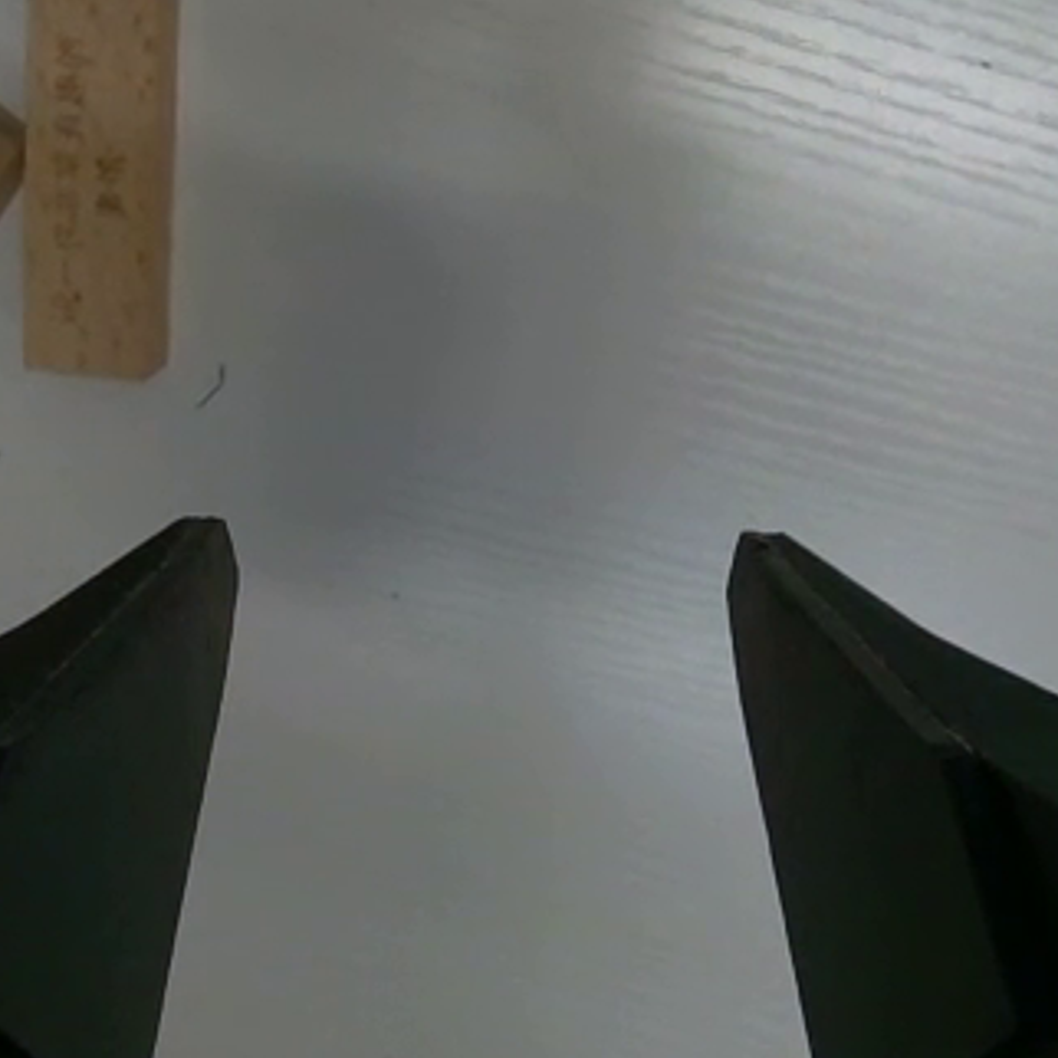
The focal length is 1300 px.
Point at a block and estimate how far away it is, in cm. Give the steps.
Position in the image: (100, 44)
Opposite edges: (27, 177), (171, 181)
Apparent size = sqrt((171 - 27)^2 + (181 - 177)^2) = 144 px
True size ≈ 2.7 cm
Depth = focal length * true size / apparent size = 1300 * 2.7 / 144 = 24.4 cm
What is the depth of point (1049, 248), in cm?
24.6
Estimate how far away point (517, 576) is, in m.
0.271
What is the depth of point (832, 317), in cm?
25.2
